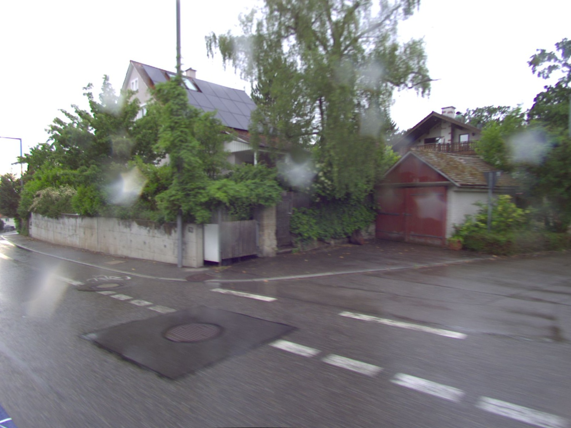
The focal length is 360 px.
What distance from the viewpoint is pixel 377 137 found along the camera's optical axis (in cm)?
1088

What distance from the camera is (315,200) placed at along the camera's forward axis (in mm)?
12485

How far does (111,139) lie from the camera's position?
13.1 m

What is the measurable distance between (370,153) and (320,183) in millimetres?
1945

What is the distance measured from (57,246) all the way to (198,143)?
12393mm

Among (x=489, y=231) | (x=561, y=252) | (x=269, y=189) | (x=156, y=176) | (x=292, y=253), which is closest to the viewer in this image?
(x=269, y=189)

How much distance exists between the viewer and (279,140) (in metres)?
12.4

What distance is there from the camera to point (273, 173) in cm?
1240

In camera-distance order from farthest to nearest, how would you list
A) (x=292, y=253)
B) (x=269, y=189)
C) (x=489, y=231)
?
(x=489, y=231)
(x=292, y=253)
(x=269, y=189)

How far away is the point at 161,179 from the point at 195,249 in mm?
4099

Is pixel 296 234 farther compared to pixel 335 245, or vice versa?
pixel 335 245

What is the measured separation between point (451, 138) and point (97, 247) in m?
38.2

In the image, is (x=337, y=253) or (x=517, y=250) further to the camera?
(x=517, y=250)

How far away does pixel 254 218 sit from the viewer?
1110cm

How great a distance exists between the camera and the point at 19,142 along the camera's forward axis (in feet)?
94.0

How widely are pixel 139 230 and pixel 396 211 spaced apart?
10.3 m

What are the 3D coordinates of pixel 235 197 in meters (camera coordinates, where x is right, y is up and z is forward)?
(-1.36, 0.43, 9.46)

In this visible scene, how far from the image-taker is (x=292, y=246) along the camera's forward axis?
11.7 meters

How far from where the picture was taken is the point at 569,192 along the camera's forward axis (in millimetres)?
14179

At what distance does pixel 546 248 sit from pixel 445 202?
4.00 meters

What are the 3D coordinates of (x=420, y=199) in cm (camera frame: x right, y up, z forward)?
(526, 56, 1443)

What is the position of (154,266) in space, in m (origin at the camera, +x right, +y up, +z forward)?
(-4.00, -1.56, 10.60)
